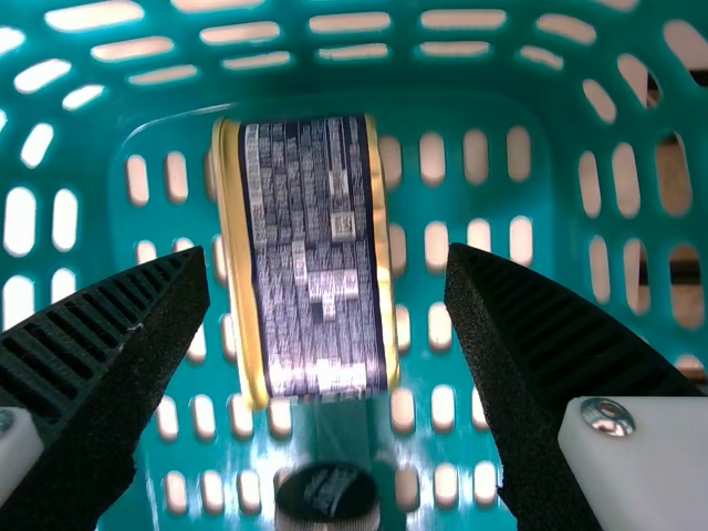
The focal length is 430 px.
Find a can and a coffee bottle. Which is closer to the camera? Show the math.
Can: at (311, 260), depth ≈ 13.2 cm
Coffee bottle: at (329, 491), depth ≈ 15.7 cm
Compare the depths: 13.2 < 15.7
Closer to the camera: can
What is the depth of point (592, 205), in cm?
16.1
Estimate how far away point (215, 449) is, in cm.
20.1
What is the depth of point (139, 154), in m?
0.19
